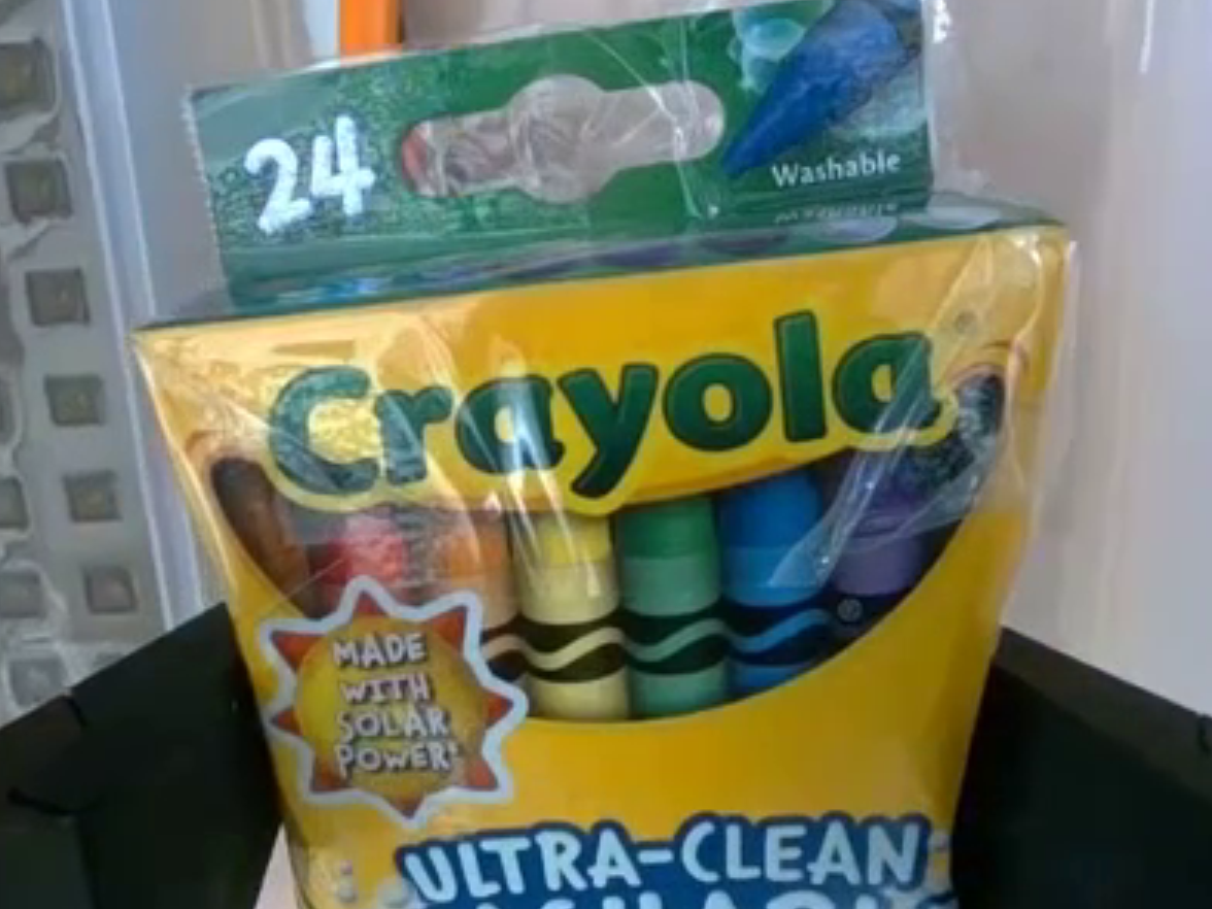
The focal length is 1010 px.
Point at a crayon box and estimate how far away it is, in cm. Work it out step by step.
Pixel: (601, 406)
Endpoints: (226, 590), (1032, 479)
Size in the image = sqrt((1032 - 226)^2 + (590 - 479)^2) = 814 px
True size: about 6.1 cm
Distance from the camera = focal length * true size / size in the image = 1010 * 6.1 / 814 = 7.6 cm
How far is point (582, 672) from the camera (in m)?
0.076
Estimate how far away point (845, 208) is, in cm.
8.0
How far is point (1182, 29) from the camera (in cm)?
12.3
